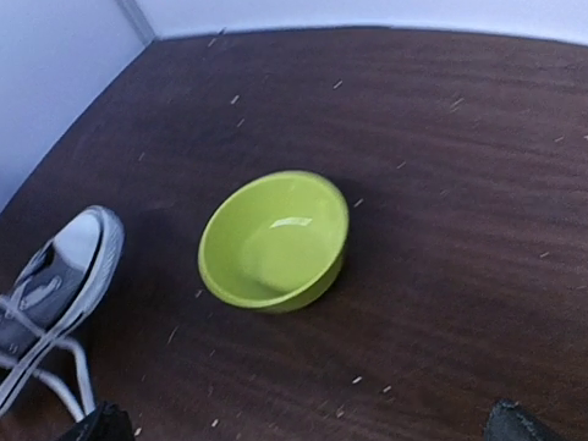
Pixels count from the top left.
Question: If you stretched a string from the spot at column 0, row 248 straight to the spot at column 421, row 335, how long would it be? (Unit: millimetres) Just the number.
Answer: 598

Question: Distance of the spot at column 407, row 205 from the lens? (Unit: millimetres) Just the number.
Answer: 331

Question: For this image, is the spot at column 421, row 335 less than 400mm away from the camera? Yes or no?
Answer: yes

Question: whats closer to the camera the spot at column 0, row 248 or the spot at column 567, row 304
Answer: spot at column 567, row 304

